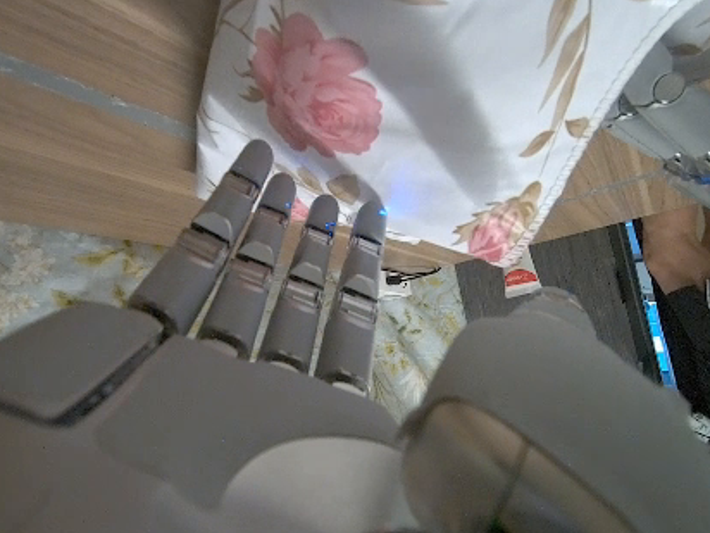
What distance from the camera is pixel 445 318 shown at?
1.041 meters

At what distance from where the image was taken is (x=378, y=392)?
80.9cm

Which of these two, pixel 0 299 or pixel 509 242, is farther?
pixel 0 299

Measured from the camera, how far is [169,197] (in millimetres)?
388

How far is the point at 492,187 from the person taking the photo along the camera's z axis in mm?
164

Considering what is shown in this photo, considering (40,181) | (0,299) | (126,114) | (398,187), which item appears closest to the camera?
(398,187)

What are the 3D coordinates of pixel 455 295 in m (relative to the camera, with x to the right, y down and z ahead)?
(0.266, 0.075, 1.076)

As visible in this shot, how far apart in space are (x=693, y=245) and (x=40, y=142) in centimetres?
151.8

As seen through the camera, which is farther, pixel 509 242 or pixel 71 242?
pixel 71 242

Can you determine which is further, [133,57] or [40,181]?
[40,181]

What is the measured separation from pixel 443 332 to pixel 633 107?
85.5 centimetres

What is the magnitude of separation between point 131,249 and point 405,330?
0.673 m

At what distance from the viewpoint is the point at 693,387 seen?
4.735 feet

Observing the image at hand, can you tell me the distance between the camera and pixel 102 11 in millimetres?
187

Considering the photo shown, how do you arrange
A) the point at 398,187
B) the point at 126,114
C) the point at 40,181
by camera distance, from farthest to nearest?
the point at 40,181 > the point at 126,114 > the point at 398,187

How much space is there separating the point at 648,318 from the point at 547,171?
191.7 centimetres

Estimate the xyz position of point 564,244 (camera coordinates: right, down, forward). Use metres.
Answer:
(0.937, -0.092, 1.862)

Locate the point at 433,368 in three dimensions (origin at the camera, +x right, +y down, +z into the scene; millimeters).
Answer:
(191, 238, 990)

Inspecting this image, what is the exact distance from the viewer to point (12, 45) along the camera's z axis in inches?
7.63

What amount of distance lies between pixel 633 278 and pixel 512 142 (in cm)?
194.4

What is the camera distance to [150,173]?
34.0cm

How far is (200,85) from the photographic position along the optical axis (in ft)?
0.809

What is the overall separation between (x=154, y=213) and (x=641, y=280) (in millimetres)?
1950
